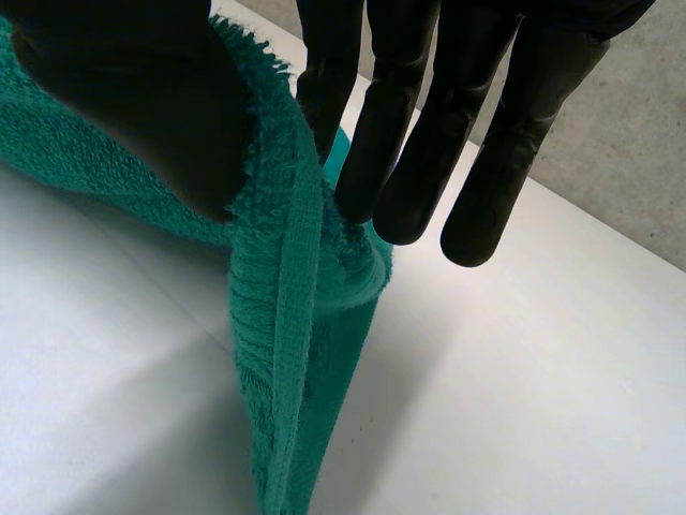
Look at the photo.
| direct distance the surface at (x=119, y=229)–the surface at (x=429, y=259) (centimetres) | 22 |
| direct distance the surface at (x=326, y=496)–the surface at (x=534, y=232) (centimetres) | 37 |
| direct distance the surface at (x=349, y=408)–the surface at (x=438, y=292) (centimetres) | 13 |
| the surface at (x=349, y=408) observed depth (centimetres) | 21 |
